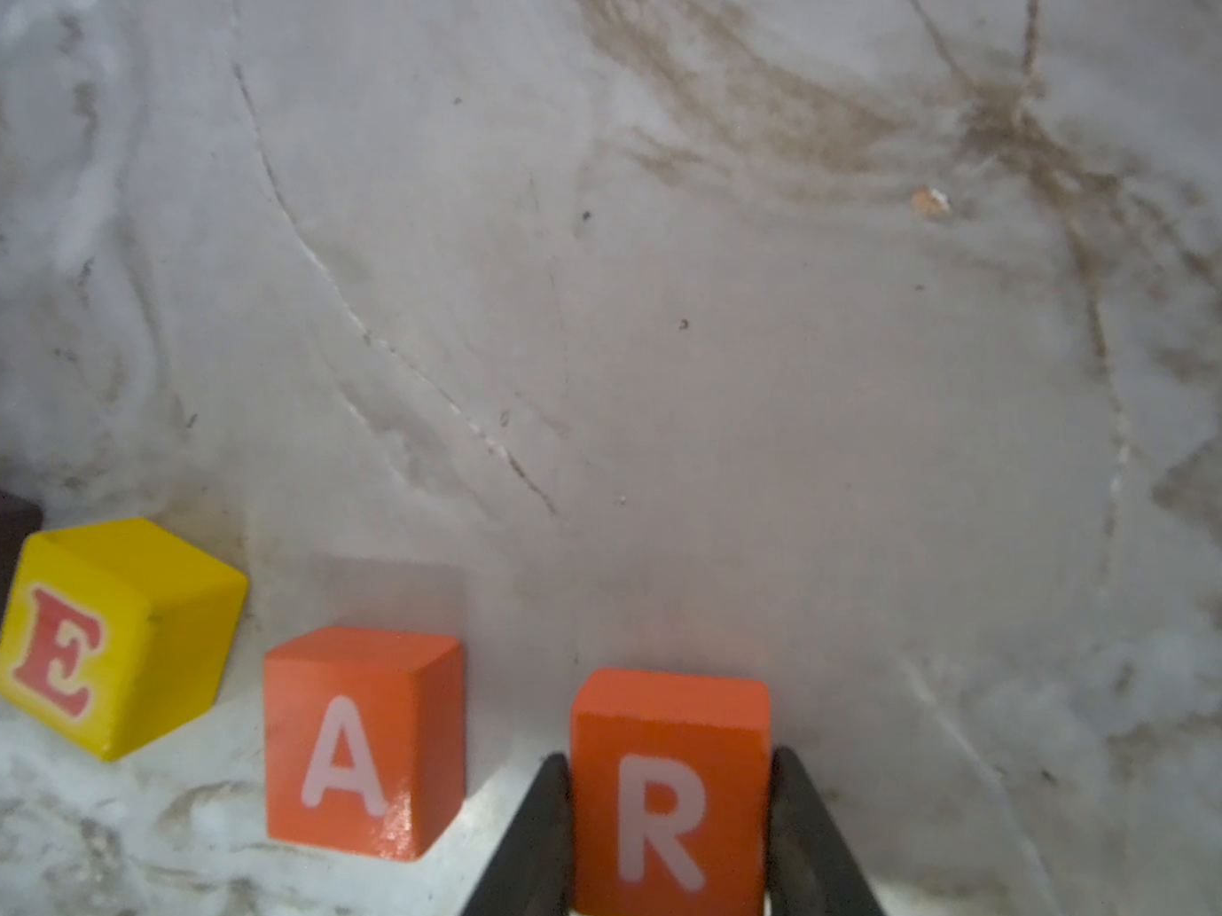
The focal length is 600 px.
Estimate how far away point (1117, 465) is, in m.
0.089
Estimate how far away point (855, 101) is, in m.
0.094
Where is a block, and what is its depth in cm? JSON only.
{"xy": [668, 737], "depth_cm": 8.5}
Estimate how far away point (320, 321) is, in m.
0.112
